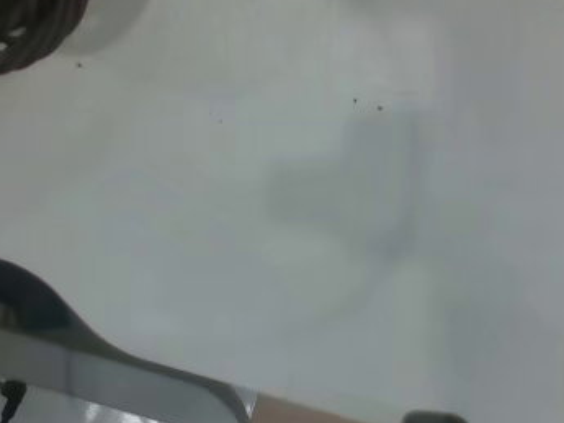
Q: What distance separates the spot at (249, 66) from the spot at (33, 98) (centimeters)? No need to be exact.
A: 8 centimeters.
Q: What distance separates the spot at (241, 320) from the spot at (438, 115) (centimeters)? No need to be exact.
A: 11 centimeters.
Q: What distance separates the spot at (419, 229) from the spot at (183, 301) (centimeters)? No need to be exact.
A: 10 centimeters.
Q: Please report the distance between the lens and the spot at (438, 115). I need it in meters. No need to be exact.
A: 0.38 meters.
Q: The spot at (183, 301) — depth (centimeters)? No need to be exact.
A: 40 centimeters.
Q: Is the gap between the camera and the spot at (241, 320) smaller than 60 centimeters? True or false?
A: True.
